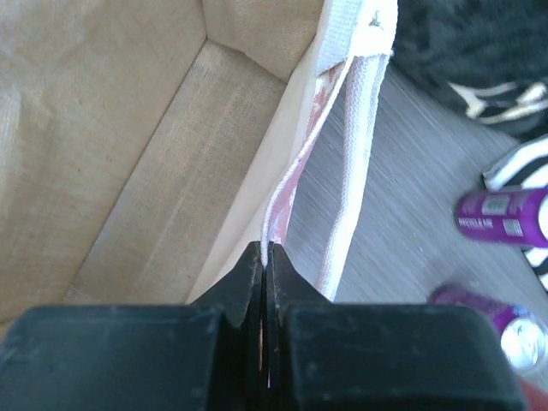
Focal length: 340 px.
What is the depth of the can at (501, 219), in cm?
37.4
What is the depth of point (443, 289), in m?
0.419
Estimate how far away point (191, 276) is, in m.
0.386
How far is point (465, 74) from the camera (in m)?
0.313
